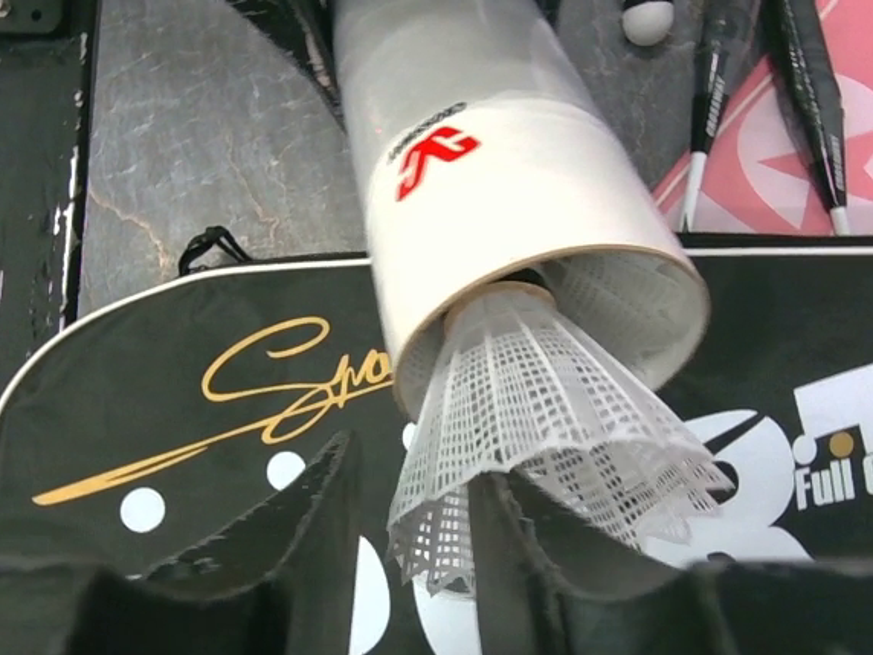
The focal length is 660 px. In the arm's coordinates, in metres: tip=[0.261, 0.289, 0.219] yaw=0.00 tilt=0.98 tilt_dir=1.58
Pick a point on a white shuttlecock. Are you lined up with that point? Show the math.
White shuttlecock: at (539, 411)
Where the gripper would land if lowered vertically: (414, 442)
Offset right in the image ≈ 0.023 m
Offset up in the image ≈ 0.006 m
Image right, in the arm's axes = (cos(yaw), sin(yaw)) = (cos(0.00), sin(0.00)) = (1.000, 0.000)
Image up, in the arm's axes = (-sin(yaw), cos(yaw)) = (0.000, 1.000)
Move = offset right · image right + offset up · image up = 0.023 · (1.000, 0.000) + 0.006 · (0.000, 1.000) = (0.023, 0.006) m
New position = tip + move = (0.261, 0.289) + (0.023, 0.006) = (0.284, 0.295) m
Distance to move = √(0.023² + 0.006²) = 0.024 m
Lined up (within 0.02 m)? 0.024 ≥ 0.02, so no
